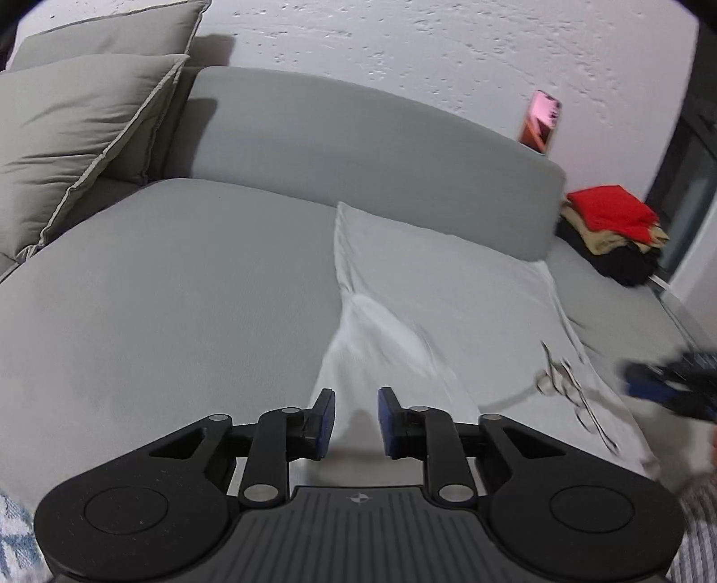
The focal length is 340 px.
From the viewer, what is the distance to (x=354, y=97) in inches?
22.02

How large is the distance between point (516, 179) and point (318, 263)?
479 millimetres

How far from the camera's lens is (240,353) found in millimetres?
264

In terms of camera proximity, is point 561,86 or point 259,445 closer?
point 259,445

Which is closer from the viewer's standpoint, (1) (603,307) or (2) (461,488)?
(2) (461,488)

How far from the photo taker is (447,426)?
3.62 inches

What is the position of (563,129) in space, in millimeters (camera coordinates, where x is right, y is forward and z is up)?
(496, 621, 458)

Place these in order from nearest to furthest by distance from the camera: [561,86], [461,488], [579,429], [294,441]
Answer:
1. [461,488]
2. [294,441]
3. [579,429]
4. [561,86]

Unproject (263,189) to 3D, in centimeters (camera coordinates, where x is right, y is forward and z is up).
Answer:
(-19.1, 59.8, 24.5)

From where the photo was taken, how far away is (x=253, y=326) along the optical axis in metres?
0.293

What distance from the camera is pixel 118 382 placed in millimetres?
202

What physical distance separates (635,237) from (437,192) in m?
0.443

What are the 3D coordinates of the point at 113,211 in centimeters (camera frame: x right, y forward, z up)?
(-39.0, 39.8, 16.3)

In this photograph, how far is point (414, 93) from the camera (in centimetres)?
62.9

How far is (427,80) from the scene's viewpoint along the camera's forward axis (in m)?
0.606

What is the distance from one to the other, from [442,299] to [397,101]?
17.01 inches

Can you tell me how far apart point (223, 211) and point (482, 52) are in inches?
25.86

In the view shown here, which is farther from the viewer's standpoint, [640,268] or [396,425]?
[640,268]

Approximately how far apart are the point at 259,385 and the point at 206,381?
0.042 m

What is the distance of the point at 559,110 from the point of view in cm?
59.2

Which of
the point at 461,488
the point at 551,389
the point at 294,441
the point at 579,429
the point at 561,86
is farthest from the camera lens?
the point at 561,86

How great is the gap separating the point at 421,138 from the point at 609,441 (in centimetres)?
59.4

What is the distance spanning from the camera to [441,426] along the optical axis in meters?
0.092
